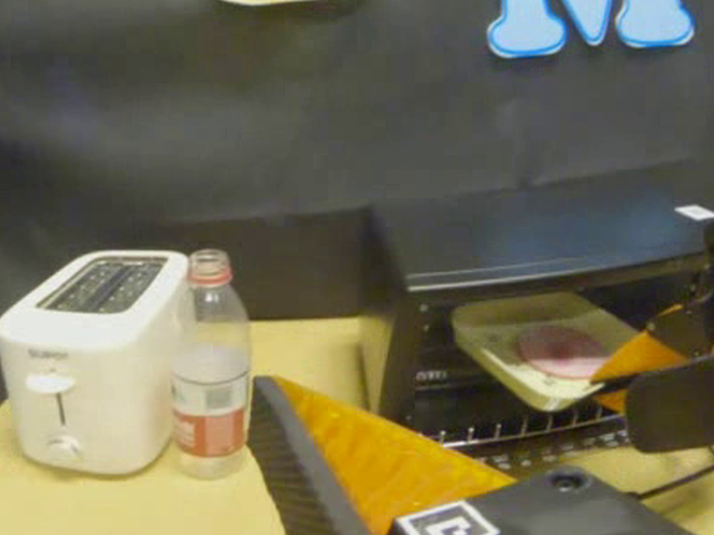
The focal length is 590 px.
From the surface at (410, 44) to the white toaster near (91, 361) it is 0.580 meters.
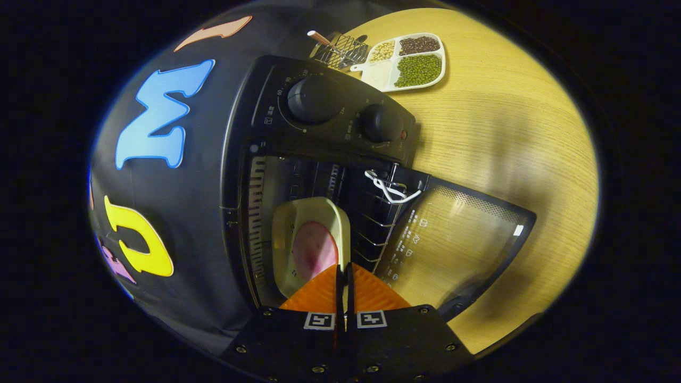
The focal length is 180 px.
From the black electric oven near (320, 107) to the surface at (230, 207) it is 0.090 meters.
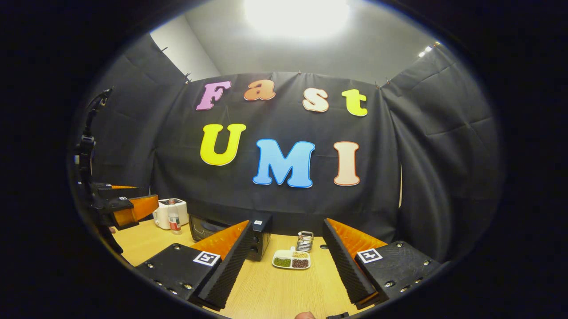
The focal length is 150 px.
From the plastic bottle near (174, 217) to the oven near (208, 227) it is 0.262 meters.
